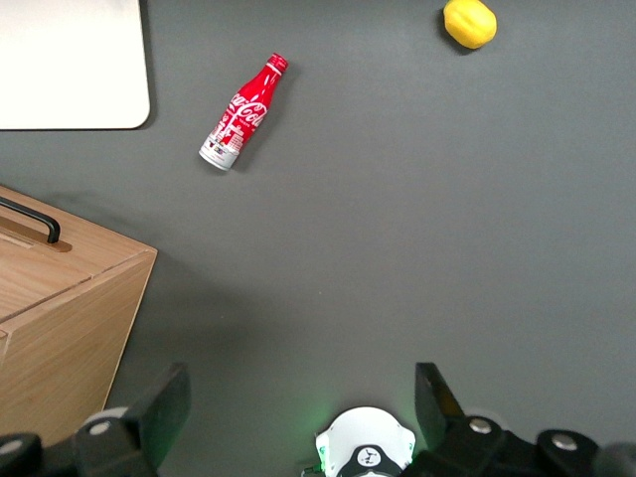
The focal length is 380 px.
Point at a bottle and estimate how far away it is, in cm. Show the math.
Position in the image: (245, 111)
Edges: (213, 163), (281, 56)
Size in the image = √((281 - 213)² + (163 - 56)²) = 127 px
Actual size ≈ 18.8 cm
Depth = focal length · actual size / size in the image = 380 · 18.8 / 127 = 56.3 cm
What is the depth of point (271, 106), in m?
0.608
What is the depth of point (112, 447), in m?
0.087
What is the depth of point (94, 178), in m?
0.628
